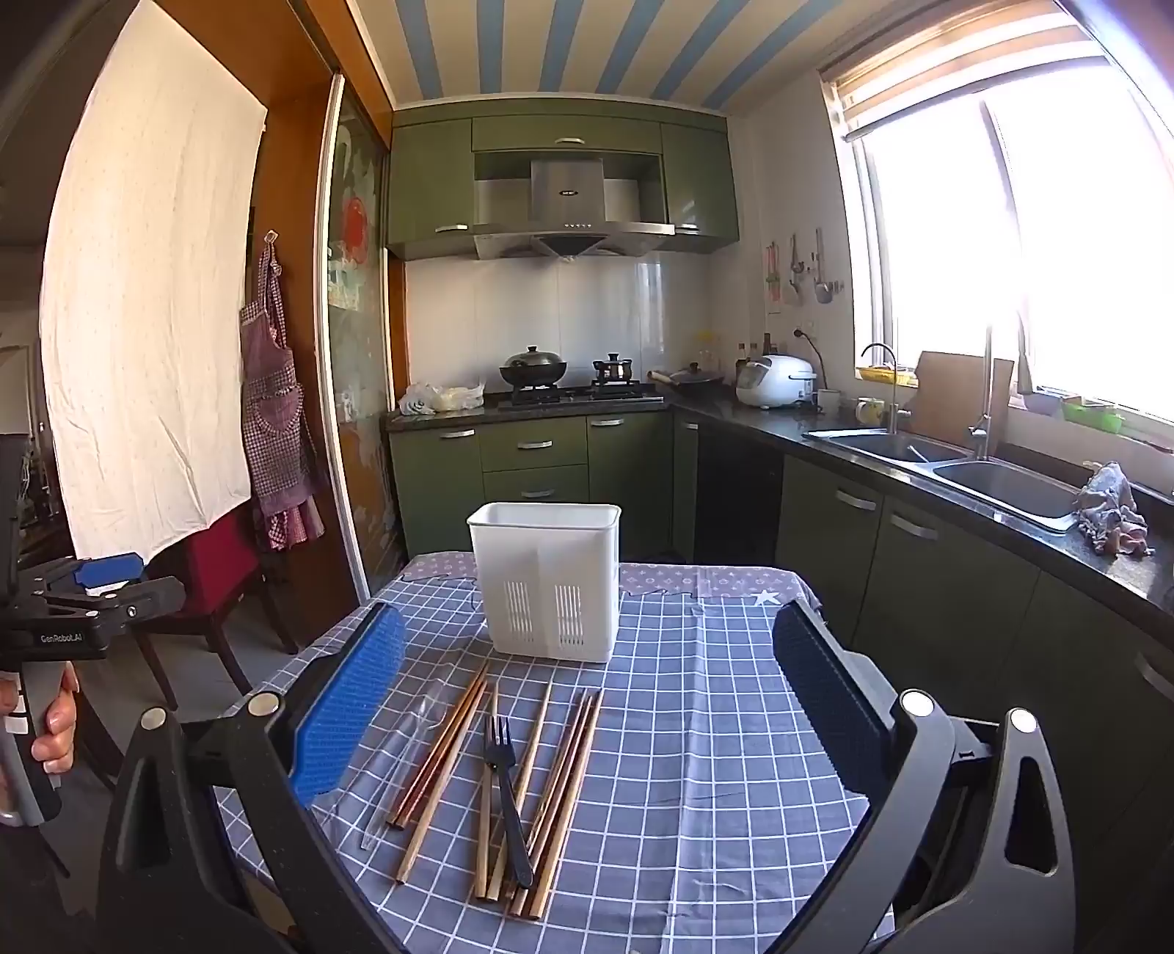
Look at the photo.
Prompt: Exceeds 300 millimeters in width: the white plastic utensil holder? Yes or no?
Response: no

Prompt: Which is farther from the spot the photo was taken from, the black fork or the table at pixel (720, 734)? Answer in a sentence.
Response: When the black fork and the table are compared by camera distance, the farther is the table.

